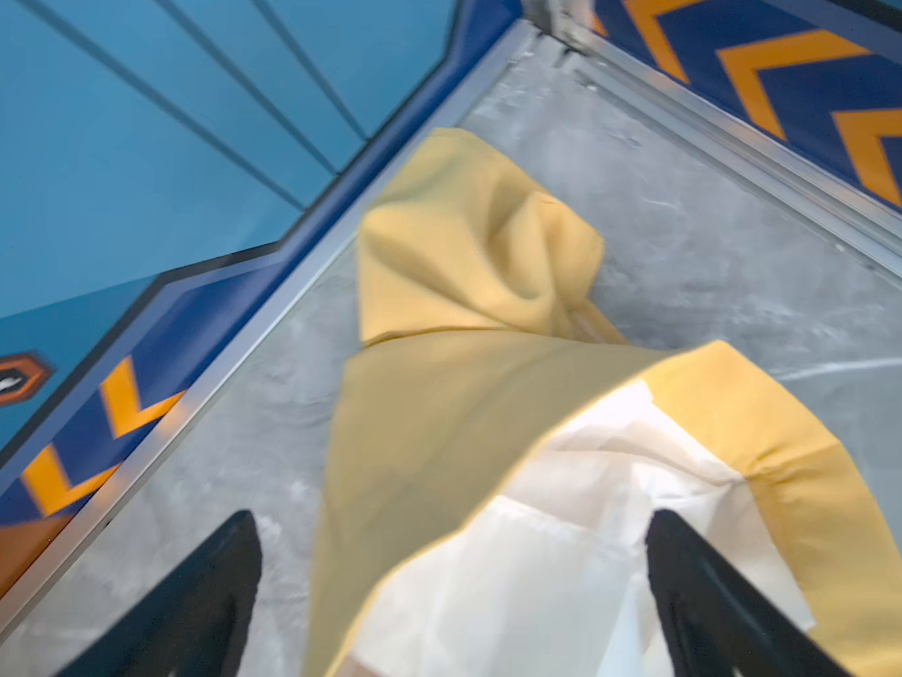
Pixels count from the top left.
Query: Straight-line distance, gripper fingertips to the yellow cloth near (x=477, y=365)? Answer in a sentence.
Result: The gap is 12.5 cm.
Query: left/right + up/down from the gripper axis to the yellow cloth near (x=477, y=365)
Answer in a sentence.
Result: Move the gripper 1.5 cm to the right and 4.5 cm down.
